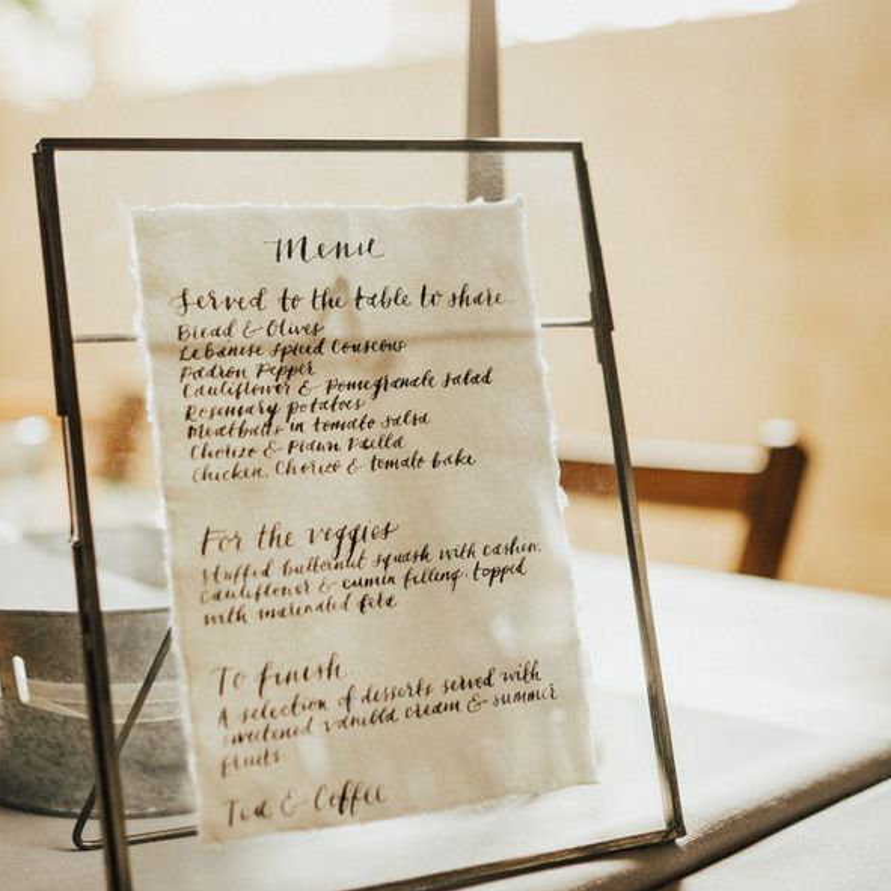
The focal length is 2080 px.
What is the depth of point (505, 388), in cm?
65.7
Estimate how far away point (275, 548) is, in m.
0.62
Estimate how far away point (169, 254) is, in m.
0.62
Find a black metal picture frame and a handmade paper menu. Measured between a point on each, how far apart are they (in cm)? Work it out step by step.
Black metal picture frame: pixel (88, 549), depth ≈ 60.5 cm
Handmade paper menu: pixel (359, 511), depth ≈ 63.7 cm
Difference across the image ≈ 8.1 cm
Depth difference = 63.7 - 60.5 = 3.2 cm
Distance = sqrt(difference across the image^2 + depth difference^2) = sqrt(8.1^2 + 3.2^2) = 8.7 cm
